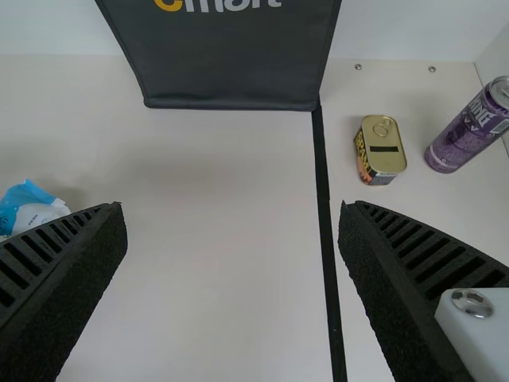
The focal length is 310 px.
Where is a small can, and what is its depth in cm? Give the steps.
Location: (378, 146)
Edges: (369, 116), (386, 184)
Span in pixels = sqrt((386 - 369)**2 + (184 - 116)**2) = 70 px
Real span ~ 10.9 cm
Depth = focal length * real span / span in pixels = 310 * 10.9 / 70 = 48.3 cm
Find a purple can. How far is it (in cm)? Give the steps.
Location: (481, 122)
Edges: (460, 113), (491, 142)
Span in pixels = sqrt((491 - 460)**2 + (142 - 113)**2) = 42 px
Real span ~ 5.5 cm
Depth = focal length * real span / span in pixels = 310 * 5.5 / 42 = 40.6 cm
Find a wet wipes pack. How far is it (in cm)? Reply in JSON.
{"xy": [27, 207], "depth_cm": 38.1}
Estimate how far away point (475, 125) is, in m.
0.401
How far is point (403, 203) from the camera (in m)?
0.470
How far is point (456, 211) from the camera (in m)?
0.465
